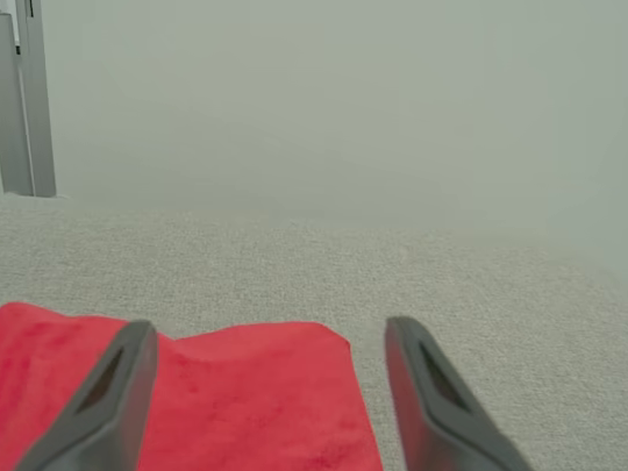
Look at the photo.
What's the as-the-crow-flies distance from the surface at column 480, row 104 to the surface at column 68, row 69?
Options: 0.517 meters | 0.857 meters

0.517 meters

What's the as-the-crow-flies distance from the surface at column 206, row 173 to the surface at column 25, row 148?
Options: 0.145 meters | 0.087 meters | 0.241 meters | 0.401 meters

0.241 meters

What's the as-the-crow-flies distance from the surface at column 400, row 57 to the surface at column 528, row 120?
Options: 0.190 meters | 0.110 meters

0.190 meters

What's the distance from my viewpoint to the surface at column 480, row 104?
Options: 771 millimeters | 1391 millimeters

771 millimeters

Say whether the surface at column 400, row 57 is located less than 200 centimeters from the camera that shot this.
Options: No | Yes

Yes

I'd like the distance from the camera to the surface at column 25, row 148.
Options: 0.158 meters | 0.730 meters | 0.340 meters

0.730 meters

